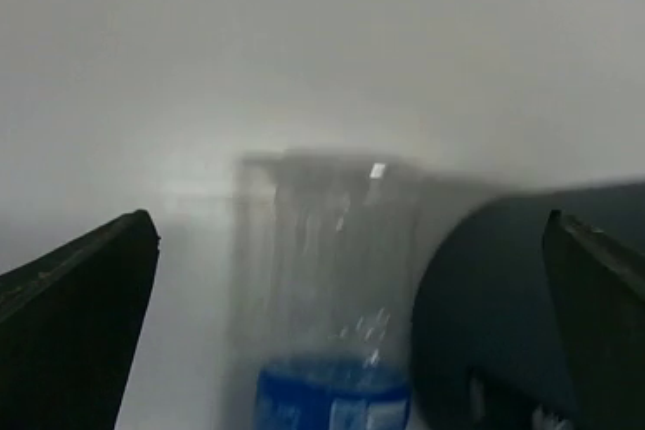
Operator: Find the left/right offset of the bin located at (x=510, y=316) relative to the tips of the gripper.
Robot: Roughly 6.1 centimeters to the right.
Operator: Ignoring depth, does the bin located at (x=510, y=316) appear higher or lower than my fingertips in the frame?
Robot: In the frame, the bin located at (x=510, y=316) appears lower than the fingertips.
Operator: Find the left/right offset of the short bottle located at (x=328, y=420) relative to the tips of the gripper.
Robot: Roughly 1.3 centimeters to the left.
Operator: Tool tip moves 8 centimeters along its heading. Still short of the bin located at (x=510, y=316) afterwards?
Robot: No
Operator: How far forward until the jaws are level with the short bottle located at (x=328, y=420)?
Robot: Something like 0.7 centimeters.
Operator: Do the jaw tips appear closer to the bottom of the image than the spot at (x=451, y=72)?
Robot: Yes.
